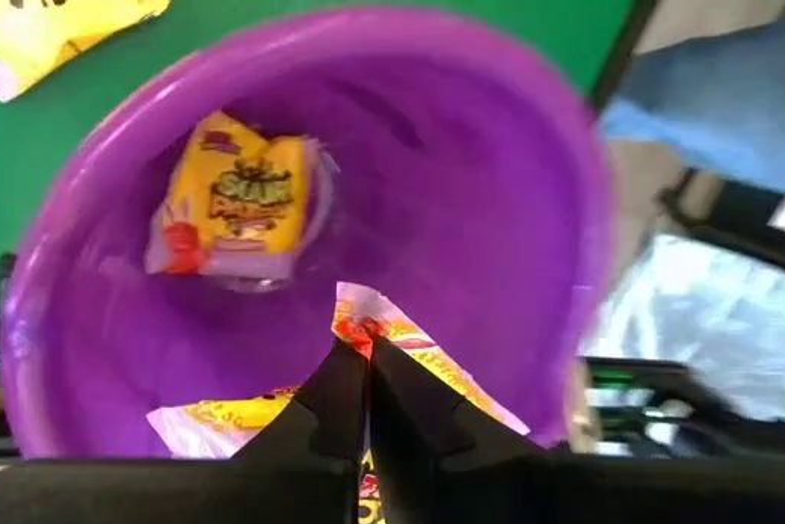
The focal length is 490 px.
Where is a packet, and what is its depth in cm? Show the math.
Pixel: (230, 218)
Edge pixels: (218, 276), (245, 127)
Apparent size = sqrt((245 - 218)**2 + (276 - 127)**2) = 151 px
Actual size ~ 6.9 cm
Distance from the camera = focal length * actual size / apparent size = 490 * 6.9 / 151 = 22.4 cm
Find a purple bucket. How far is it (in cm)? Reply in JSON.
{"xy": [467, 227], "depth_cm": 18.1}
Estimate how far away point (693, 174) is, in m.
1.649
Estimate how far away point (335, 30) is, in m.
0.090
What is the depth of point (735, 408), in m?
0.415
